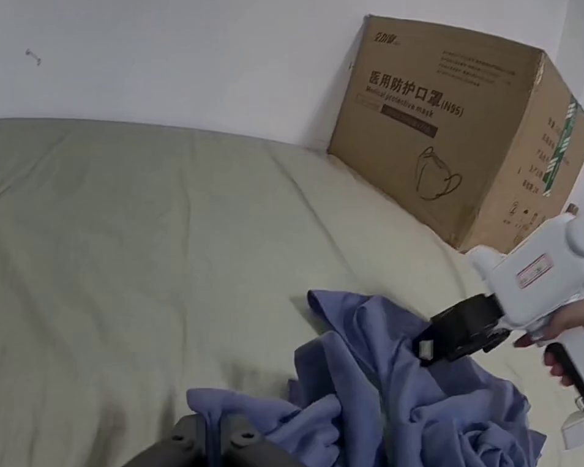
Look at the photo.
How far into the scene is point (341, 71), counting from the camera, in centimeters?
108.0
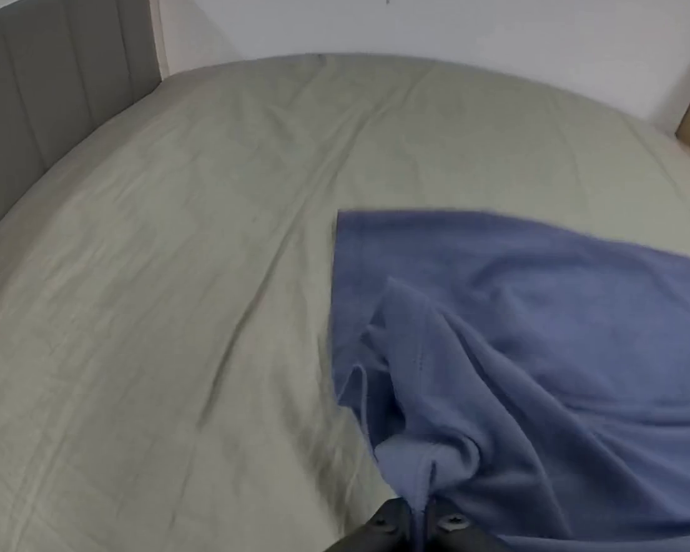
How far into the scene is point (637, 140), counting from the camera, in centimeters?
56.6
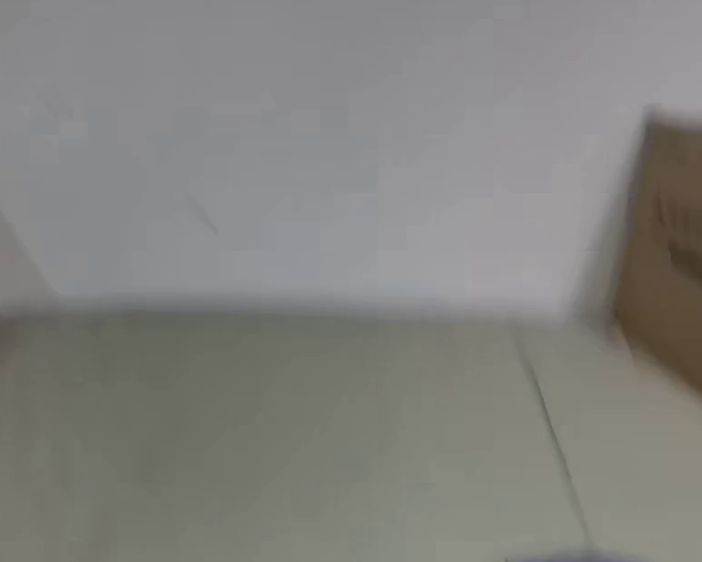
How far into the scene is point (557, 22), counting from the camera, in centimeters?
95.3
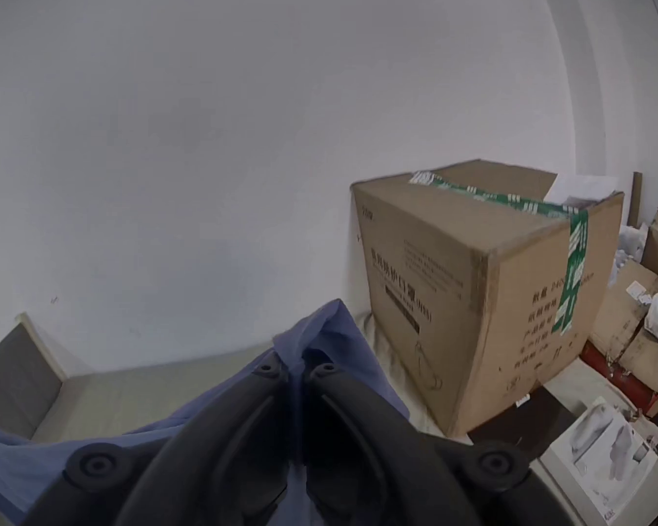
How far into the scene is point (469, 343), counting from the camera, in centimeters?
43.5
